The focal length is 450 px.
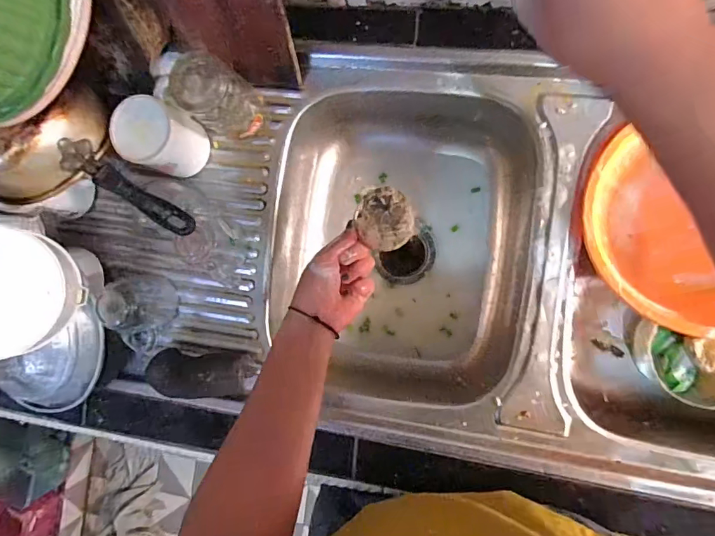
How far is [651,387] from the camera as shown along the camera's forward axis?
0.649 meters

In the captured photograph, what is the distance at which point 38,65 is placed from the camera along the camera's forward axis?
41.0 cm

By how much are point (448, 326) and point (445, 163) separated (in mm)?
255

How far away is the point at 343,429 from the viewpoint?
1.850 ft

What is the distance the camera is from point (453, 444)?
0.559m

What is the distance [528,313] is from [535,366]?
66 millimetres

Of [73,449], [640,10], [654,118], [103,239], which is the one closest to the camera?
[640,10]

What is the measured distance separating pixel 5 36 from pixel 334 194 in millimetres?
446

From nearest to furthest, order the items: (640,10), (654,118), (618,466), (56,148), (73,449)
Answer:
(640,10), (654,118), (56,148), (618,466), (73,449)

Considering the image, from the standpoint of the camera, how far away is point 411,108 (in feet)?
2.222

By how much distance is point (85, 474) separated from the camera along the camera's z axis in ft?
5.145

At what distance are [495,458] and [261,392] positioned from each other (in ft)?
1.024

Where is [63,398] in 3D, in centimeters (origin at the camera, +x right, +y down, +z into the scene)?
(-39.6, 17.6, 59.5)

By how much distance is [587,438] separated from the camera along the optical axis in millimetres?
550

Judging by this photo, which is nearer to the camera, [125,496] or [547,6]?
[547,6]

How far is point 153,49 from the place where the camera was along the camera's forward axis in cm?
54.9

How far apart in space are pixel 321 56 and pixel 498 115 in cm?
25.7

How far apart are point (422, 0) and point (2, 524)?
1856mm

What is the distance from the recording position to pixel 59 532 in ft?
5.016

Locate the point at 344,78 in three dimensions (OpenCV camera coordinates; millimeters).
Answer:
(-18, -251, 590)

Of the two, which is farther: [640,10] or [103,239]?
[103,239]

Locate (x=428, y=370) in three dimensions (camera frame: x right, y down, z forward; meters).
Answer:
(0.110, 0.160, 0.700)

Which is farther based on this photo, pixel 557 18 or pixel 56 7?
pixel 56 7
